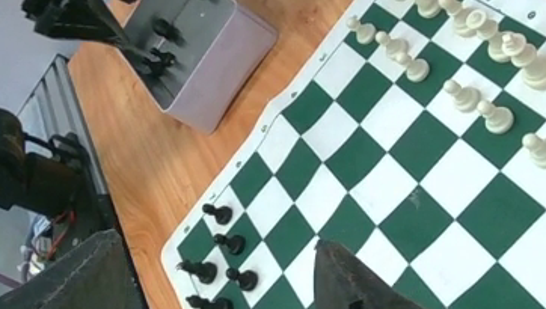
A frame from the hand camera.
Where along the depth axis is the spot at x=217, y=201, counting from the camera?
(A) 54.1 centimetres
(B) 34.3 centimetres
(A)
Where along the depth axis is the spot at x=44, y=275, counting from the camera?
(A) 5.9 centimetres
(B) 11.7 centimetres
(B)
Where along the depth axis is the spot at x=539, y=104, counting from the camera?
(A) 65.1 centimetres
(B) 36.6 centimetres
(B)
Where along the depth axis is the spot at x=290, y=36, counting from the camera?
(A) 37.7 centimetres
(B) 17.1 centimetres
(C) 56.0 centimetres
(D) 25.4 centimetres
(C)
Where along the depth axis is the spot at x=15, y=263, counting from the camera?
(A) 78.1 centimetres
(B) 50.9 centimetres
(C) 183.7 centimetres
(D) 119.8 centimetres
(A)
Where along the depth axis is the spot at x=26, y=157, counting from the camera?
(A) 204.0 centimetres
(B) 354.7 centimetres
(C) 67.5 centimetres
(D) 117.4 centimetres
(C)
